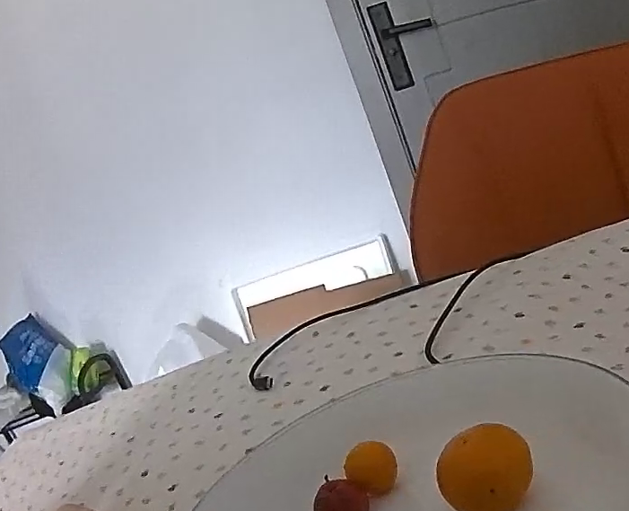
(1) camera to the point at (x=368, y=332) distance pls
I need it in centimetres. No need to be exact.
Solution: 53cm.
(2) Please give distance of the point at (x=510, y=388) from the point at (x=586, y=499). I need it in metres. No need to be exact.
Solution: 0.08m.
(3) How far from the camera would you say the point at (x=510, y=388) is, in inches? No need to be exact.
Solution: 12in.
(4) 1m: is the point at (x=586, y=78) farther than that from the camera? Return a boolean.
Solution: False
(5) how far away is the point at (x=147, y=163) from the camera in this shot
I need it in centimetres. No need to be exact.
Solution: 192cm.
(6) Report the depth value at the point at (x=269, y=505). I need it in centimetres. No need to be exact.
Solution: 30cm.
